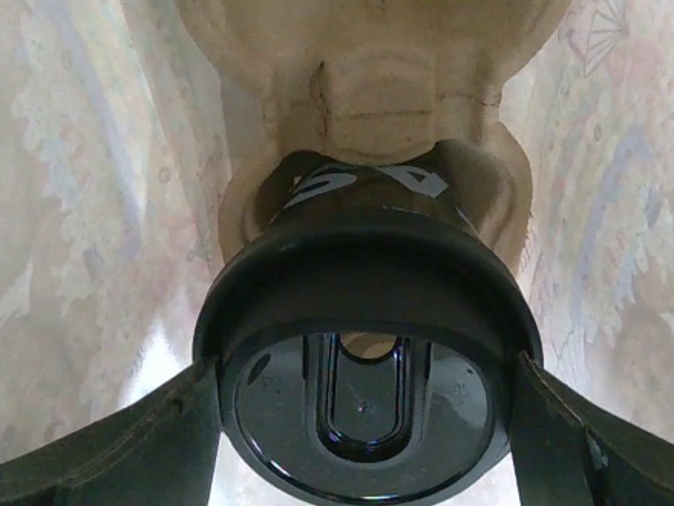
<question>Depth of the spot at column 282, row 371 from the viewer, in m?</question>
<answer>approx. 0.139 m</answer>
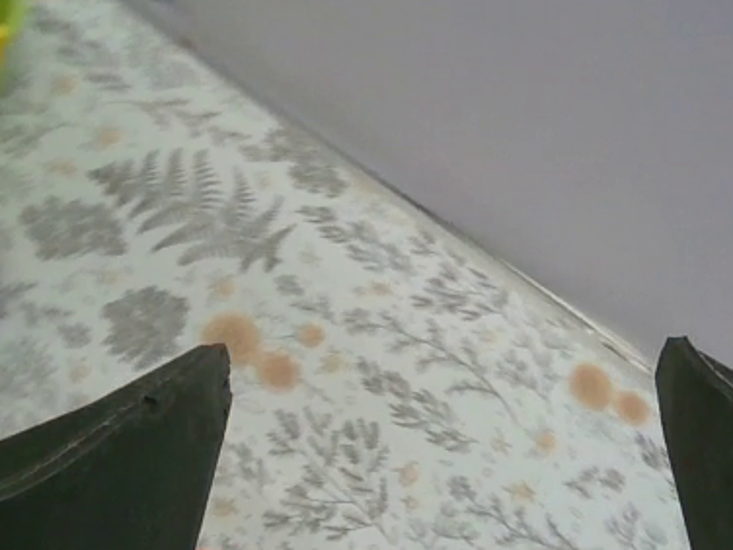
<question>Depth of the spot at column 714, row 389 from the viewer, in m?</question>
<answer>approx. 0.115 m</answer>
